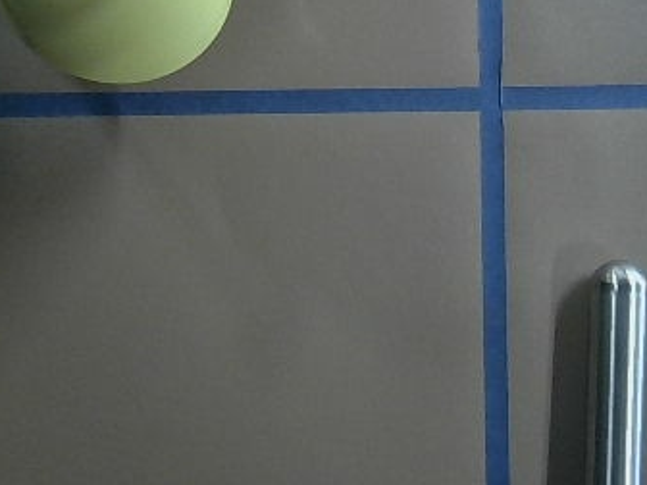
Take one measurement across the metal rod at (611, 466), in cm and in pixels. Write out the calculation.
Actual size ≈ 2.1 cm
Edge pixels: (587, 466), (641, 467)
Apparent size = √((641 − 587)² + (467 − 466)²) = 54 px
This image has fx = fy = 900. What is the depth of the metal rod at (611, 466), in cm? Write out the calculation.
Distance from the camera = focal length × actual size / apparent size = 900 × 2.1 / 54 = 35.0 cm
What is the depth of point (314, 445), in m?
0.37
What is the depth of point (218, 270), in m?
0.37
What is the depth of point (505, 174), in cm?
37.0
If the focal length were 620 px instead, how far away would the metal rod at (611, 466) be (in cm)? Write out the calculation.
Distance from the camera = focal length × actual size / apparent size = 620 × 2.1 / 54 = 24.1 cm
